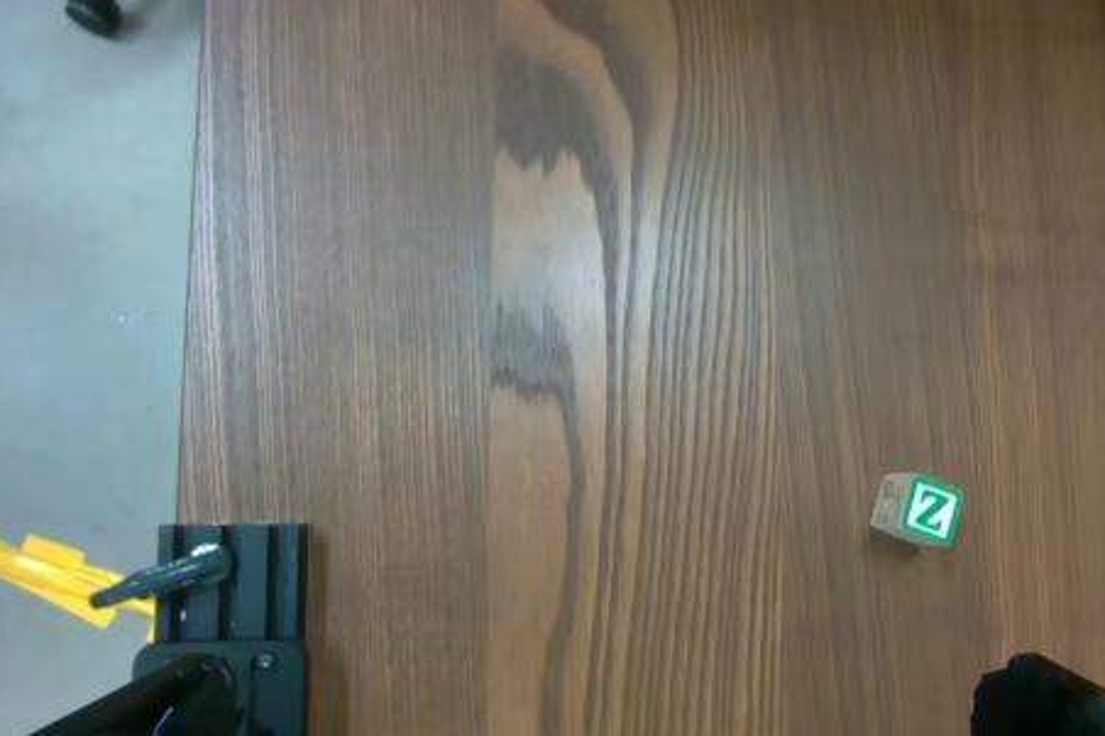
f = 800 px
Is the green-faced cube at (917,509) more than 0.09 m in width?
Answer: no
